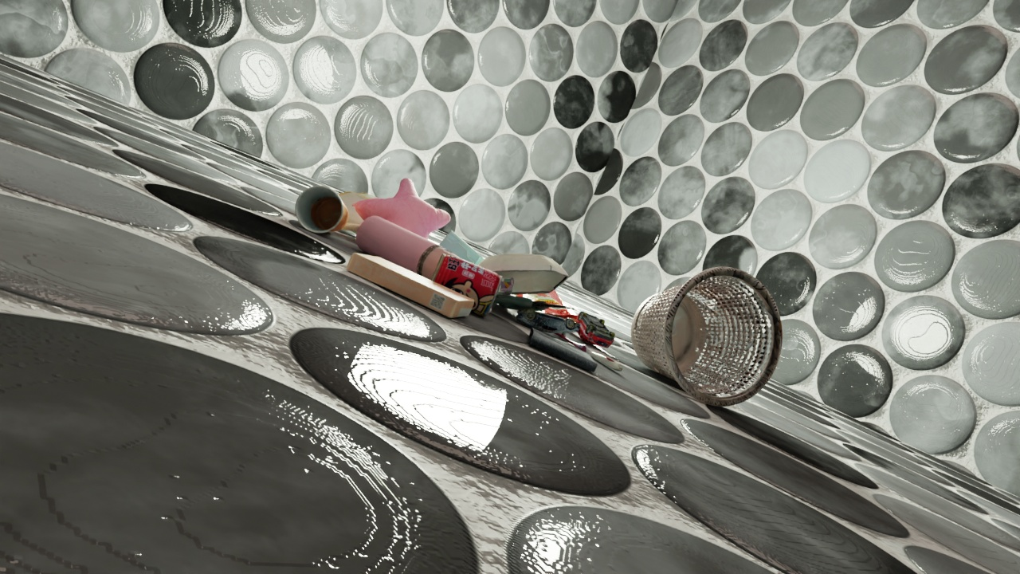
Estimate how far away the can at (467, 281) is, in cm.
106.1
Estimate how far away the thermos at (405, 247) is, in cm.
119.8
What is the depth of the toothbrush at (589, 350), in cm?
116.5
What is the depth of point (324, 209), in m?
1.218
